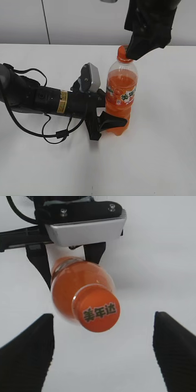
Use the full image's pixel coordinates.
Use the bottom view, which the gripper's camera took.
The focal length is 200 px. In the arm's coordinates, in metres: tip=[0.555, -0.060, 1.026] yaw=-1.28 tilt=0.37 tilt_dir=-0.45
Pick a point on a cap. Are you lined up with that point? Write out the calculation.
Cap: pixel (98, 308)
Spot straight below the gripper: (100, 322)
Error right in the image: about -0.002 m
Error up in the image: about 0.010 m
Image right, in the arm's axes = (cos(yaw), sin(yaw)) = (cos(-1.28), sin(-1.28)) = (0.287, -0.958)
Image up, in the arm's axes = (-sin(yaw), cos(yaw)) = (0.958, 0.287)
Move = error right * image right + error up * image up = -0.002 * (0.287, -0.958) + 0.010 * (0.958, 0.287) = (0.009, 0.005) m
Target = tip + move = (0.555, -0.060) + (0.009, 0.005) = (0.564, -0.055) m
Distance to move = sqrt(0.009^2 + 0.005^2) = 0.010 m
Lined up (within 0.02 m)? 0.010 < 0.02, so yes
